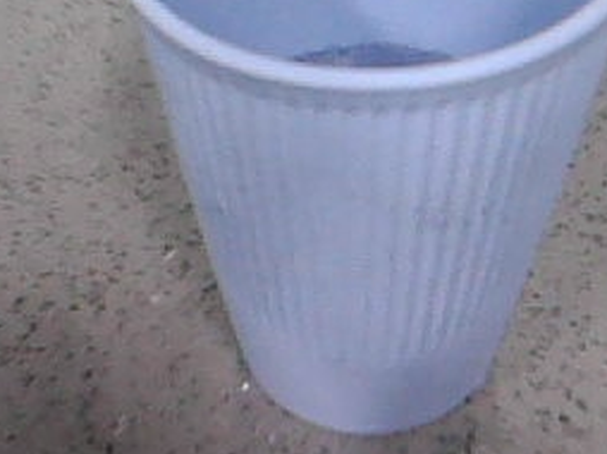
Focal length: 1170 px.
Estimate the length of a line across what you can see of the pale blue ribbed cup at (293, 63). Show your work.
Physical span ≈ 7.2 cm
Edge pixels: (131, 1), (566, 169)
Span in pixels = √((566 - 131)² + (169 - 1)²) = 466 px
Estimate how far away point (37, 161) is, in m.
0.307
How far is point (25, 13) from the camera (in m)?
0.351
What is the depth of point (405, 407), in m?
0.231
